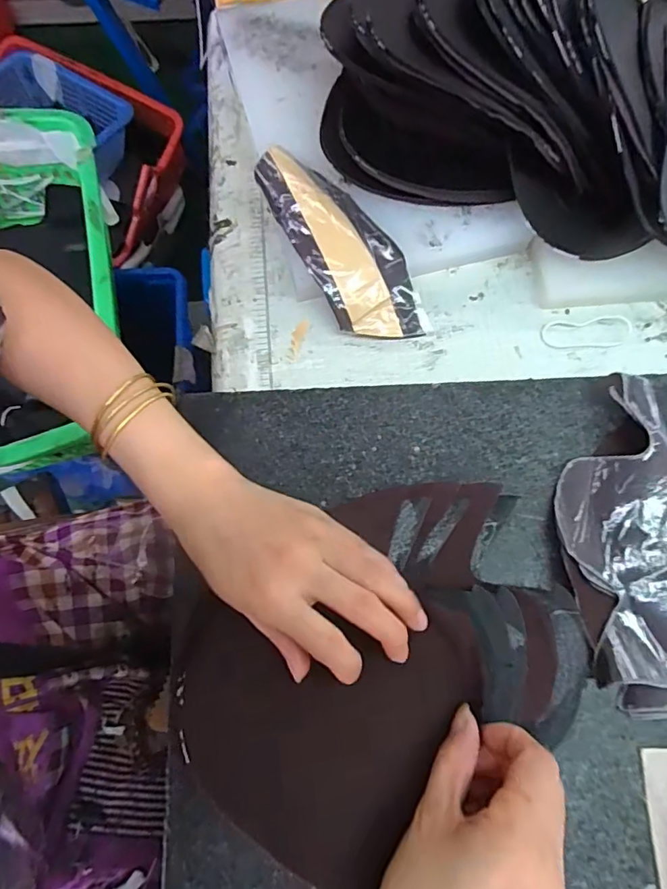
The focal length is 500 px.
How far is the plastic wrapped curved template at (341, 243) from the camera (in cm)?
38.9
